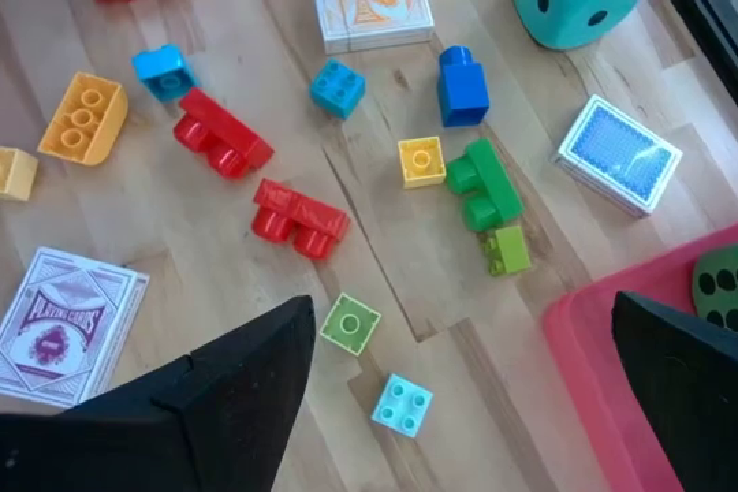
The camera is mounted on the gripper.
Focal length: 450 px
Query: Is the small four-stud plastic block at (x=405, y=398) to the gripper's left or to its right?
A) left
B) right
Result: A
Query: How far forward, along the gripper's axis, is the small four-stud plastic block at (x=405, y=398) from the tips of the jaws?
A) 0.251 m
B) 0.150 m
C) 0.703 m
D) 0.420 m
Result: B
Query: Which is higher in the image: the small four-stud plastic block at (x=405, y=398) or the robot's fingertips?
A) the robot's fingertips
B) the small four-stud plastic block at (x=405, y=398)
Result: A
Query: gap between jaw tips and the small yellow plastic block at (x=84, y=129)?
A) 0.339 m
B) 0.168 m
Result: A
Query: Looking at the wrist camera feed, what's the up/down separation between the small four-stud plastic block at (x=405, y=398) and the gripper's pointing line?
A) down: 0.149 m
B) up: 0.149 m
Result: A
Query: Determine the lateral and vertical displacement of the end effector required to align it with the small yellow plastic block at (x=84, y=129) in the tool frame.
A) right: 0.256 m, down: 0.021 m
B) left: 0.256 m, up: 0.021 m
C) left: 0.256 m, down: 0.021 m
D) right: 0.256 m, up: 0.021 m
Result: B
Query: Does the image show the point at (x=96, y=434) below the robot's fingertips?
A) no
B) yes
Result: B
